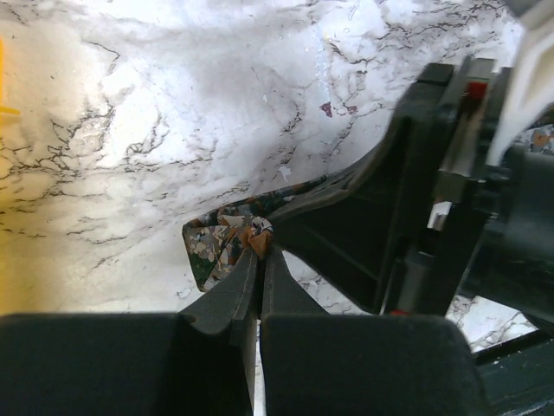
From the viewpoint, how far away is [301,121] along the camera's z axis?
0.670 feet

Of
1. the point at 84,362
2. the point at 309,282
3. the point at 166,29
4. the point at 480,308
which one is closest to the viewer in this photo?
the point at 84,362

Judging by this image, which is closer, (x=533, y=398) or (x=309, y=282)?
(x=309, y=282)

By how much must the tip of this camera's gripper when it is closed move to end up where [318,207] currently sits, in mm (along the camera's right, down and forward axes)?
(24, -21, 5)

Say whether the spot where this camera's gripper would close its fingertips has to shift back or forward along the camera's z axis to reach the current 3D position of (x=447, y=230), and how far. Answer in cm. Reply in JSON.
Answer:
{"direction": "back", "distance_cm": 4.9}

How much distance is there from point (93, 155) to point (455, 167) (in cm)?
17.1

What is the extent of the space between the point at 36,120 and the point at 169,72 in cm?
7.0

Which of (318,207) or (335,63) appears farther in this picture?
(335,63)

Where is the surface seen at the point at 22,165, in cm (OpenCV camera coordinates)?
(-13.0, -2.3, 16.9)

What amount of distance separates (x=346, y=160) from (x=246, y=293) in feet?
0.475

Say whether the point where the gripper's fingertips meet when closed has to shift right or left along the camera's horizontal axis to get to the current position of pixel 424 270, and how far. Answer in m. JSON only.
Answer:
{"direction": "right", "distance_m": 0.056}

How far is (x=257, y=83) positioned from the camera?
19.3 centimetres

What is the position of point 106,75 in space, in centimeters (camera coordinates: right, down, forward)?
(-8.9, -7.0, 17.2)

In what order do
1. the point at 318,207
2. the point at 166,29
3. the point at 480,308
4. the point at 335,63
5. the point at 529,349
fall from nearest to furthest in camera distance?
the point at 318,207 → the point at 166,29 → the point at 335,63 → the point at 480,308 → the point at 529,349

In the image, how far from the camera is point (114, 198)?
184 mm

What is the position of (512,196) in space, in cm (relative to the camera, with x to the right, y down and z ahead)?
(7.2, -0.5, 10.4)

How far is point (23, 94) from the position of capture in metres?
0.164

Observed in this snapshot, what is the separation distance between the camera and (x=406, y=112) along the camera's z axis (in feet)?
0.318

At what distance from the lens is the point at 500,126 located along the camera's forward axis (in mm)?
89

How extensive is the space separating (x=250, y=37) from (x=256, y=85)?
0.025m

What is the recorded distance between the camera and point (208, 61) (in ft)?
0.603

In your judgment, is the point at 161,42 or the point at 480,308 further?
the point at 480,308

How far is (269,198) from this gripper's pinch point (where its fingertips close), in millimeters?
61

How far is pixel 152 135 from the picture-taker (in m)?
0.183

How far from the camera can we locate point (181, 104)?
0.605ft

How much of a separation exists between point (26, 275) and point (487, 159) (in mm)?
216

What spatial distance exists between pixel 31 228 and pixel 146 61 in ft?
0.347
